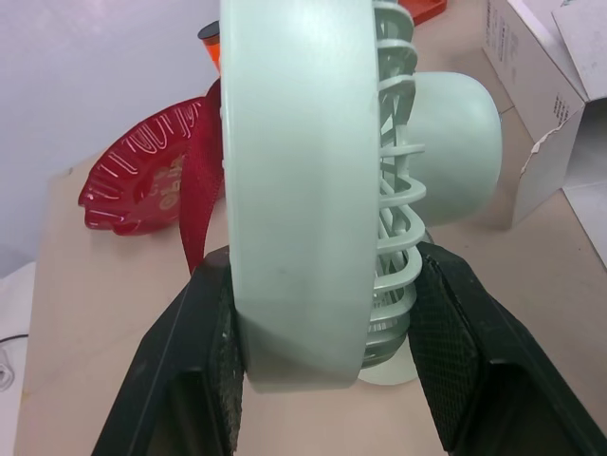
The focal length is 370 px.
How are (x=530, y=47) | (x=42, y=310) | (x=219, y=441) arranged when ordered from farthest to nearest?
(x=42, y=310)
(x=530, y=47)
(x=219, y=441)

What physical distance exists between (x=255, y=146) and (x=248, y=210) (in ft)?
0.033

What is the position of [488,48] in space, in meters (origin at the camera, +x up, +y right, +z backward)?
(0.202, 0.211, -0.431)

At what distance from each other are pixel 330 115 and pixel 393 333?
0.152ft

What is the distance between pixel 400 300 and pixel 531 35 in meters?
0.337

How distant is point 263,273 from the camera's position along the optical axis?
63 mm

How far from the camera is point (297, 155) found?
0.198 ft

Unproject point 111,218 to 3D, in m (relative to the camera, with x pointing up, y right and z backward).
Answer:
(0.007, -0.243, -0.465)

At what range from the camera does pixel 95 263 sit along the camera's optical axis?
458 millimetres

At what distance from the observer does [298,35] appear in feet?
0.204

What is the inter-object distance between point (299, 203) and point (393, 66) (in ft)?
0.116

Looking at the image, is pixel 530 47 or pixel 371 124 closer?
pixel 371 124

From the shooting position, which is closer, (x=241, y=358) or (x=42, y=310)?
(x=241, y=358)

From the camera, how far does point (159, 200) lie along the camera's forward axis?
0.499 metres

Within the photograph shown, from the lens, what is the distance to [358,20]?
0.207 feet

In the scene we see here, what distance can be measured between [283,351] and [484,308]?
3.6cm

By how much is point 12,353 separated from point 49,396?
0.892ft

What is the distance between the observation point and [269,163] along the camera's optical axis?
6.0cm

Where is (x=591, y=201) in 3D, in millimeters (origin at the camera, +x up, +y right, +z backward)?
(18, 228, -297)

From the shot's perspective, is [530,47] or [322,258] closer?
[322,258]

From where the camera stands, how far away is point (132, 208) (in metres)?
0.498

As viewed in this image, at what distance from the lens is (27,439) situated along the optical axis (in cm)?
32.8

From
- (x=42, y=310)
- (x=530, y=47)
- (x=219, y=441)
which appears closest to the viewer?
(x=219, y=441)
